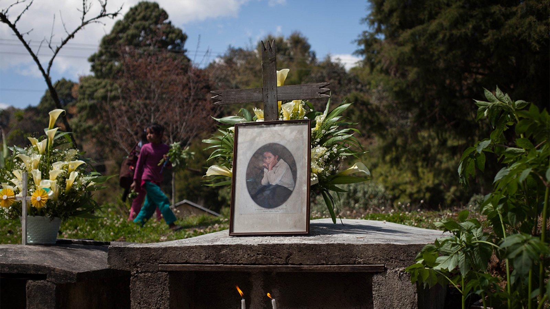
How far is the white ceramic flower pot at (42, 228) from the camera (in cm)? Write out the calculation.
Edges: (27, 225), (60, 225)
Physical size: about 27.8 cm
Size in the image = 60 - 27 = 33 px
Focal length: about 450 px
Depth = focal length * physical size / size in the image = 450 * 27.8 / 33 = 379.1 cm
